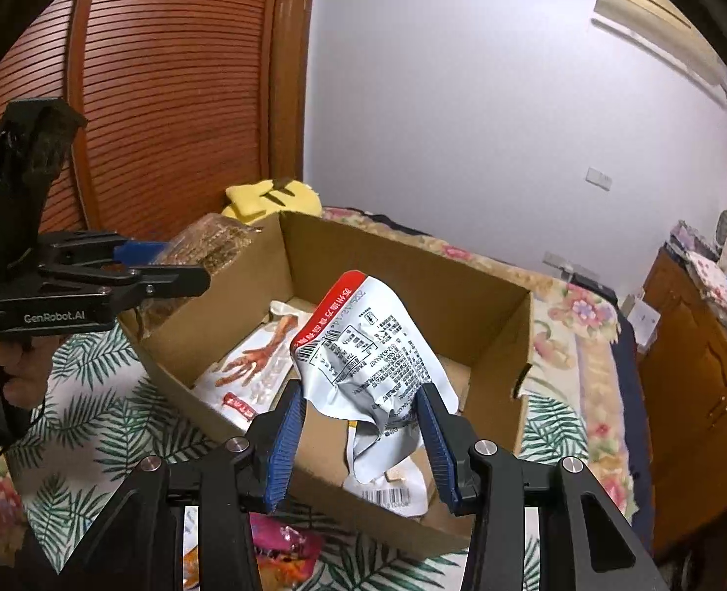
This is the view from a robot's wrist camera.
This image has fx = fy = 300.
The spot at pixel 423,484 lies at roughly 21 centimeters from the camera.
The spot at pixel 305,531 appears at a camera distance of 18 centimeters.
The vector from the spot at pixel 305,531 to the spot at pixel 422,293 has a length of 26 centimeters.
